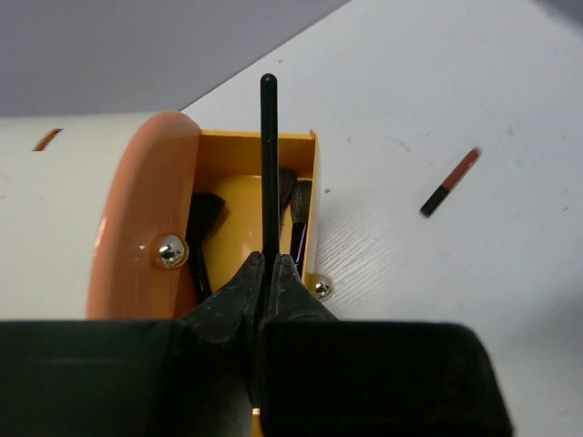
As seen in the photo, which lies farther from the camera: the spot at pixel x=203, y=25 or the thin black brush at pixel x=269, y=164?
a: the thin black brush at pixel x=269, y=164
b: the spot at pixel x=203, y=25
b
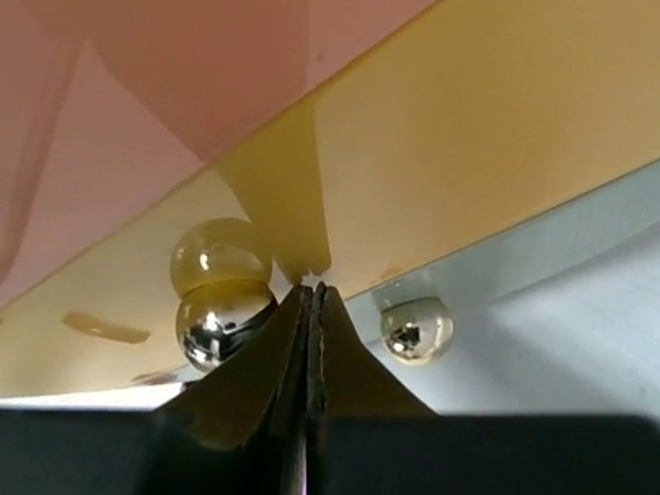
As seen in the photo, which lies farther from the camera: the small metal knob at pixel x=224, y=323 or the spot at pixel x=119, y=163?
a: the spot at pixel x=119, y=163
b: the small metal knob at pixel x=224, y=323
b
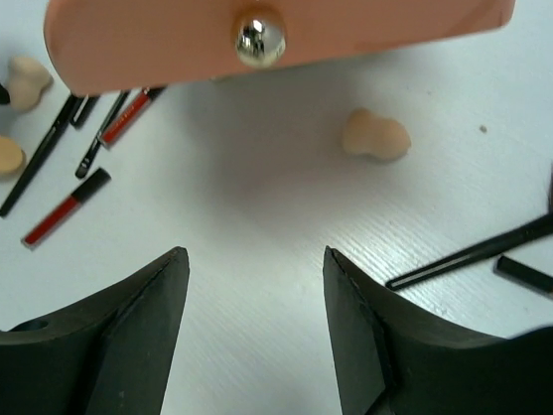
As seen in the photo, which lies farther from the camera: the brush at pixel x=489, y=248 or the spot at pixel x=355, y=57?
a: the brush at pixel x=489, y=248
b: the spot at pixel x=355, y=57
b
